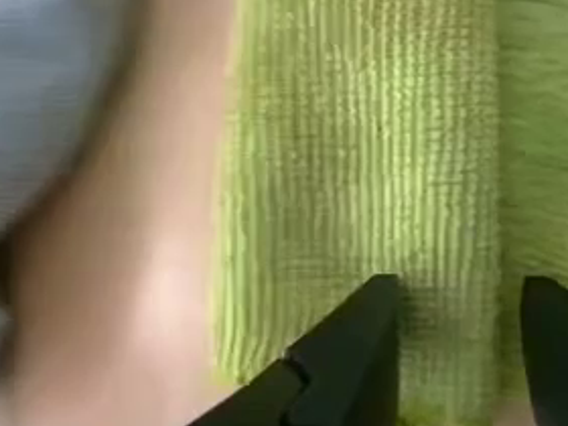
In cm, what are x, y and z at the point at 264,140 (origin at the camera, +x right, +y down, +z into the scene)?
(-0.3, -1.2, 11.3)

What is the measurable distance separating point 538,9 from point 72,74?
0.314 feet

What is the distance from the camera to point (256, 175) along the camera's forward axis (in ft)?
0.373

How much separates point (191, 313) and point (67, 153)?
46 mm

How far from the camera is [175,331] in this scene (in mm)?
145

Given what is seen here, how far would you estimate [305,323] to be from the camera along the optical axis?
0.114 meters

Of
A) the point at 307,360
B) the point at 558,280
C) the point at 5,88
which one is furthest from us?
the point at 5,88

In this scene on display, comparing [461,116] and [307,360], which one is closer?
[307,360]

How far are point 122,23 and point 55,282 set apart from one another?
6.2 cm

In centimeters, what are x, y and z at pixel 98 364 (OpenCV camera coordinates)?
(-4.0, 3.4, 15.7)

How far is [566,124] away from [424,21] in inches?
1.14

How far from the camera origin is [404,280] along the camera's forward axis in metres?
0.107

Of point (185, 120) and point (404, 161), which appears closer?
point (404, 161)

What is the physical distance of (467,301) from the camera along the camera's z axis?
103 mm

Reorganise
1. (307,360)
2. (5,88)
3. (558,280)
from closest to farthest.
(307,360), (558,280), (5,88)

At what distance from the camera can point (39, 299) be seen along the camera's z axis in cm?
16.8

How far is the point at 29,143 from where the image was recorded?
149 mm

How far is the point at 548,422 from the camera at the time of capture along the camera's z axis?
3.40 inches

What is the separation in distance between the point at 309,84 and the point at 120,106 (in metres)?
0.061

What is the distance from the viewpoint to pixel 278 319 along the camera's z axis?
0.375 feet

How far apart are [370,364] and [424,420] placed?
0.041m

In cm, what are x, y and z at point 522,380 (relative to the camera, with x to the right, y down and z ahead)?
(3.9, 2.8, 10.5)
